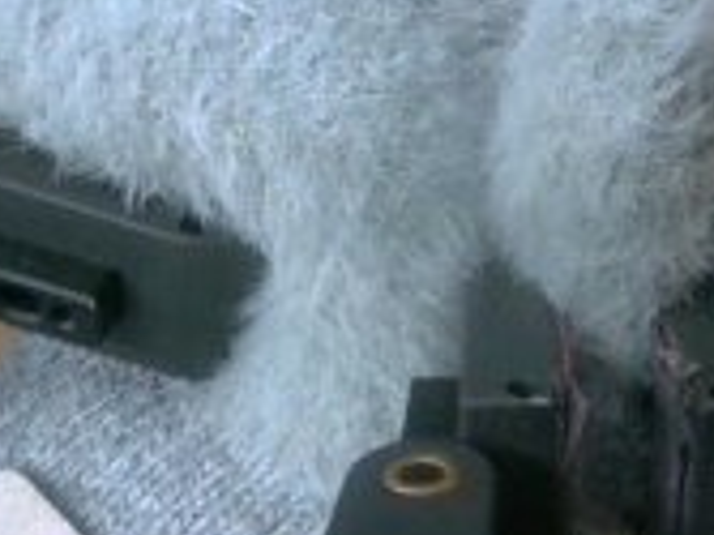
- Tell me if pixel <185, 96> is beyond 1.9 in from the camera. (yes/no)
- yes
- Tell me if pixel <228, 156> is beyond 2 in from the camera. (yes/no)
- yes
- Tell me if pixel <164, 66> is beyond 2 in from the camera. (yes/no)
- yes
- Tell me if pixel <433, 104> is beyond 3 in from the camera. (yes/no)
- yes
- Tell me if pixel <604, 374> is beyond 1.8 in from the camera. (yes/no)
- yes
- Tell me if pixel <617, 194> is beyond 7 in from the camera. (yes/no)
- no
